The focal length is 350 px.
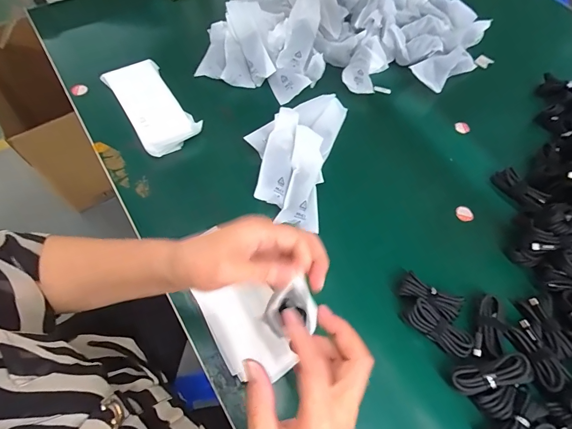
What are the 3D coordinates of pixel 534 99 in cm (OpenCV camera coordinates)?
(44.6, -20.5, 62.4)

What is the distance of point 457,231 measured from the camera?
521 millimetres

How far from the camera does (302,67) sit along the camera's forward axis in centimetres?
59.3

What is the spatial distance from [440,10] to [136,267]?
741 millimetres

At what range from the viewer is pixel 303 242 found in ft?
0.95

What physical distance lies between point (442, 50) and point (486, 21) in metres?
0.11

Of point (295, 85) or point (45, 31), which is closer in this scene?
point (295, 85)

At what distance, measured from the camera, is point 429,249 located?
1.713ft

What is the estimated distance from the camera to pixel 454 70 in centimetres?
64.0

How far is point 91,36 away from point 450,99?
0.67m

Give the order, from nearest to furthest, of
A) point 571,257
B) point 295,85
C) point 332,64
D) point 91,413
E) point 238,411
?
1. point 91,413
2. point 238,411
3. point 571,257
4. point 295,85
5. point 332,64

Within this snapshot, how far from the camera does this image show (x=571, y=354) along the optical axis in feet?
1.31

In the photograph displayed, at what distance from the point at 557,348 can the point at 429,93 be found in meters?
0.44

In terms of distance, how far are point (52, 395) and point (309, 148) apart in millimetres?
387

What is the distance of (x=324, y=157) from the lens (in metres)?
0.52

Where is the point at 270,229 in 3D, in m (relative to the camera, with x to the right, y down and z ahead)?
(-0.013, 0.013, 0.288)

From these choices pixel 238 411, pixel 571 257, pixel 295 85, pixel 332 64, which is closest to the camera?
pixel 238 411

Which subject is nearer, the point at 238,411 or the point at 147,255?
the point at 147,255

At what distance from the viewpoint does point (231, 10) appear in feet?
1.99

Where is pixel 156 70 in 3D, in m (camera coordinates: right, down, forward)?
(-0.211, -0.233, 0.567)

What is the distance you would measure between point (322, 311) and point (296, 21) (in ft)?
1.70

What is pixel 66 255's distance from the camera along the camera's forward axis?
33.8 cm

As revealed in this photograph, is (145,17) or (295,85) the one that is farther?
(145,17)
